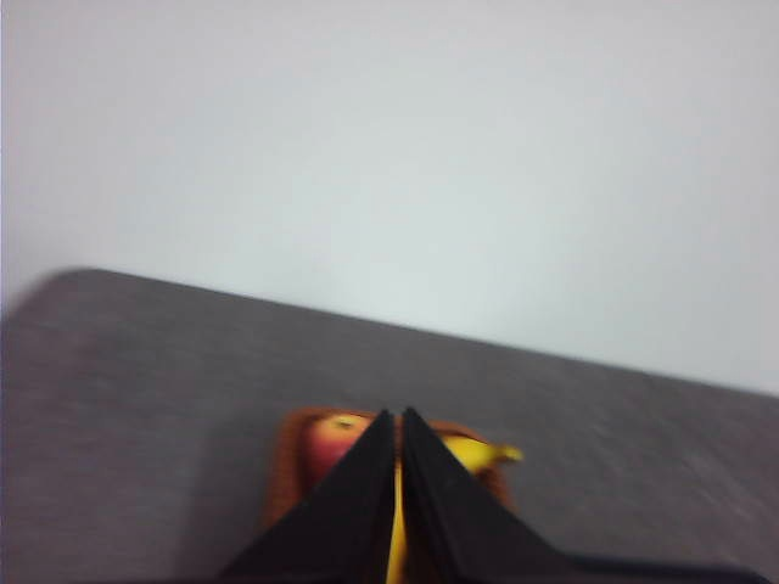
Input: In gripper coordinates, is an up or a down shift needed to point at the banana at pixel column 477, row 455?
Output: down
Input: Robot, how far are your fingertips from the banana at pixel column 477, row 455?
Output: 0.397 m
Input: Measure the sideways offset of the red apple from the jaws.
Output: left: 0.057 m
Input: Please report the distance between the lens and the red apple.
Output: 0.462 m
